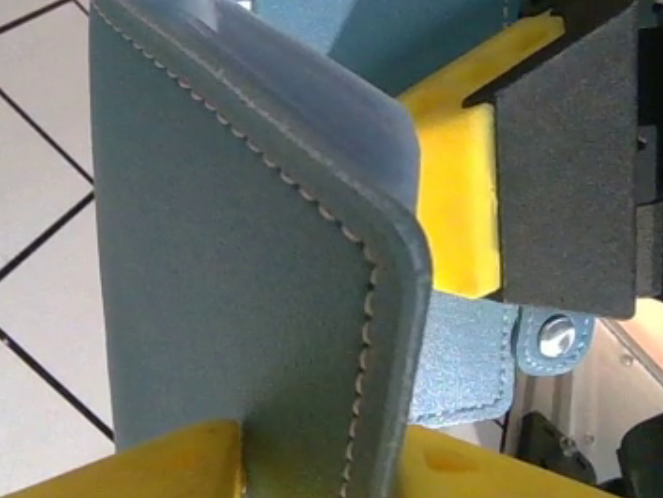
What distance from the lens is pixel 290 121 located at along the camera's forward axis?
0.07 metres

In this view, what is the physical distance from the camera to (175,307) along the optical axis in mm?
104

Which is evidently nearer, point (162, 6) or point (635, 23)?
point (162, 6)

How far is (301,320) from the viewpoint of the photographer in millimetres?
77

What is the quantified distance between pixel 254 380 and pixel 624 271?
3.37 inches

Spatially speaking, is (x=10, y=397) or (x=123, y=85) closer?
(x=123, y=85)

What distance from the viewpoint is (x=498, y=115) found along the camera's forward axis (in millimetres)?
123

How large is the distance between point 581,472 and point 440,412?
433 millimetres

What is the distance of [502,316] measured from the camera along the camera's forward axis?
0.507ft

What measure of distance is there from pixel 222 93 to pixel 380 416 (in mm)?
38

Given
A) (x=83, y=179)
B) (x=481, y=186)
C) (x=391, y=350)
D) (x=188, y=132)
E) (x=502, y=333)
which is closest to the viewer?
(x=391, y=350)

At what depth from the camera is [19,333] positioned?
31.2 centimetres

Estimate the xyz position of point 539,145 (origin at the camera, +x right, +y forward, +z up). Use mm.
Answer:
(36, 128, 18)

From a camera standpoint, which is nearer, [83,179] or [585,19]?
[585,19]

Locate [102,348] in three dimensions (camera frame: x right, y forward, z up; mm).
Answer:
(-104, 336, -45)

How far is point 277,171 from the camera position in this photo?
0.07 m

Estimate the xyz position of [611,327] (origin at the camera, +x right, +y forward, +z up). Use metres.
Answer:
(0.263, 0.719, -0.073)

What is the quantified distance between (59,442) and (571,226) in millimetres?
240

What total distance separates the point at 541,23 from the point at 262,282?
0.09m

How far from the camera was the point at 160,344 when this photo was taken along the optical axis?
4.38 inches

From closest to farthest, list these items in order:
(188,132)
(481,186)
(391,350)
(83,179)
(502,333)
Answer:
(391,350) < (188,132) < (481,186) < (502,333) < (83,179)

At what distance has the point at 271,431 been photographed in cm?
8.7

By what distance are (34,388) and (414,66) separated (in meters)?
0.23
